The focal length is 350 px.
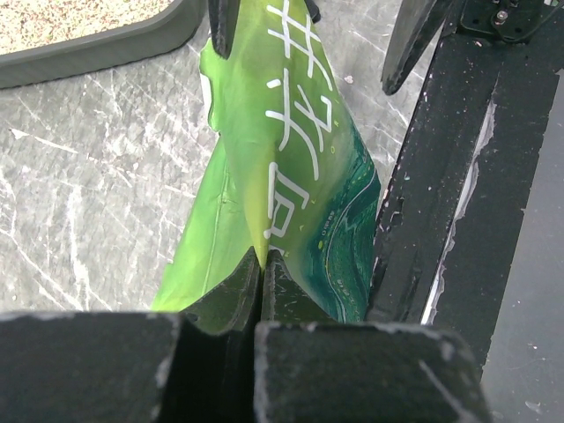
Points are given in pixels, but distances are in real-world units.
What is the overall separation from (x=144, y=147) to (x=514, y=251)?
374mm

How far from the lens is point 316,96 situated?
0.163 meters

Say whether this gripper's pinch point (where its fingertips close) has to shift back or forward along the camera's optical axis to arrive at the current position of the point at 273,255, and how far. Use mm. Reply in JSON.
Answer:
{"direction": "back", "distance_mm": 18}

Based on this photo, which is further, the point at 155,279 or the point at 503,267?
the point at 155,279

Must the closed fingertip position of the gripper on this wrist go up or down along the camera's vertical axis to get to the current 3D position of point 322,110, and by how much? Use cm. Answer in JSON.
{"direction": "up", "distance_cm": 6.6}

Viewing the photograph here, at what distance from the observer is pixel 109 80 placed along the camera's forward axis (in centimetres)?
40.1

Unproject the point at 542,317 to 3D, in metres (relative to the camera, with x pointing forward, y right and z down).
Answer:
(0.281, 0.216, 0.086)

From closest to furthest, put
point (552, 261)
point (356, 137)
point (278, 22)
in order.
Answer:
point (278, 22), point (356, 137), point (552, 261)

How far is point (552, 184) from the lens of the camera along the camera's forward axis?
0.996 ft

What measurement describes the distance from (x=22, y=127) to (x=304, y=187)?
1.355 feet

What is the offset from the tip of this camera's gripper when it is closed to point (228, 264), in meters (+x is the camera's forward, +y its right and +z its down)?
(0.015, -0.019, 0.007)

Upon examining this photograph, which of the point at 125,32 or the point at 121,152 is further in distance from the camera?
the point at 121,152

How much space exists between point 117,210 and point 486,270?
360 mm

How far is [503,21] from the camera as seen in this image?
0.336m

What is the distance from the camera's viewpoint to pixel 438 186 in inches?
12.58

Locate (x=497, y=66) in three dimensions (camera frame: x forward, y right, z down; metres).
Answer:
(0.337, 0.214, -0.145)

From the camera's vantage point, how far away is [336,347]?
0.032m

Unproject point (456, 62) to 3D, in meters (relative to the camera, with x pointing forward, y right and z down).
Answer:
(0.345, 0.178, -0.153)

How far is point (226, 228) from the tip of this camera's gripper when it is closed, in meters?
0.033

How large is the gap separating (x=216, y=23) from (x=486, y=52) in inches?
13.20

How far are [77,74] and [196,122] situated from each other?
0.545ft

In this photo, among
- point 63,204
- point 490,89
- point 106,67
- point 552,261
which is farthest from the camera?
point 106,67

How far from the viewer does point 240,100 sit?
140 mm

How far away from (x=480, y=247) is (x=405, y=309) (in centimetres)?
8.6

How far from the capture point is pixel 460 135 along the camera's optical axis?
328mm

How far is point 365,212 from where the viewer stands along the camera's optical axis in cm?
23.1

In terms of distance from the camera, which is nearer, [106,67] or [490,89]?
[490,89]
